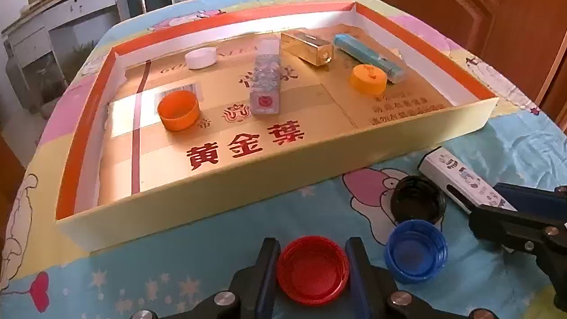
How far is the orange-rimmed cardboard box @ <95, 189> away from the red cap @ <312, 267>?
Best guess: 14.3 centimeters.
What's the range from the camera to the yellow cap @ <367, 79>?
The depth is 20.4 centimeters.
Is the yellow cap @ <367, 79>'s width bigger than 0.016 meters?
Yes
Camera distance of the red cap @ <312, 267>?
11.8 centimeters or so.
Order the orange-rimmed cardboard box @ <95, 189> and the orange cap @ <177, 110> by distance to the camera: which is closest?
The orange-rimmed cardboard box is nearer.
